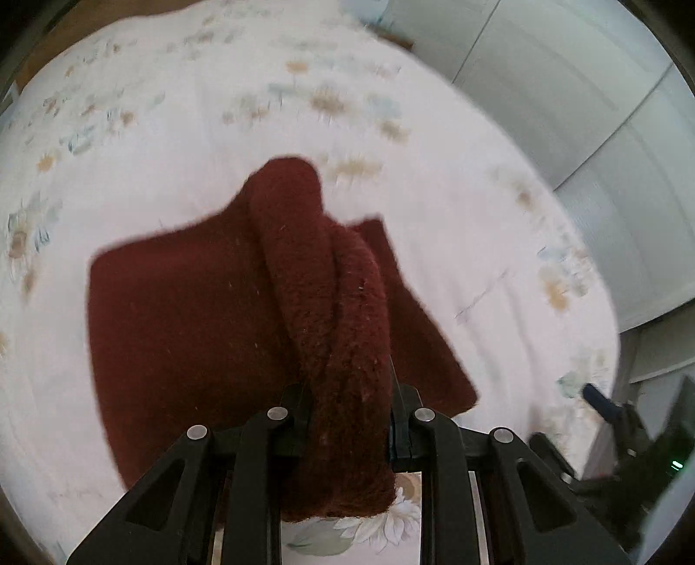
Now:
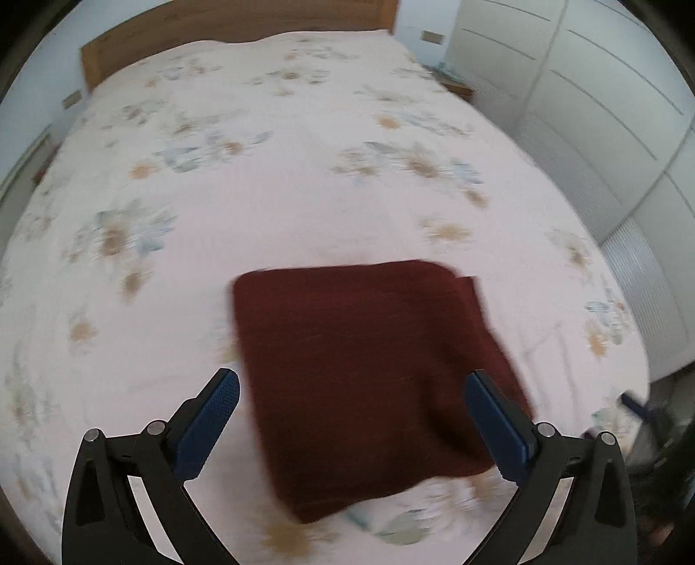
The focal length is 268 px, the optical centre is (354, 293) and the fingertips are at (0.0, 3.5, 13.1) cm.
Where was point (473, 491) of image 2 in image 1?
[402, 492]
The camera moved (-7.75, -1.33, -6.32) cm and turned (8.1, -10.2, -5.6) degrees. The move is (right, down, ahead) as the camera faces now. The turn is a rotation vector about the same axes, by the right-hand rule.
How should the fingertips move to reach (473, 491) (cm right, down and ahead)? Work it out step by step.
In image 1: (402, 492)
Lens distortion: too large to triangulate
Depth ≈ 22.1 cm
Right of the camera ≈ 13.6 cm
Down from the camera ≈ 22.7 cm
Offset = (right, down, depth) − fingertips = (13.6, 22.7, 22.1) − (0.0, 3.5, 13.1) = (13.6, 19.2, 9.0) cm
Between the fingers? no
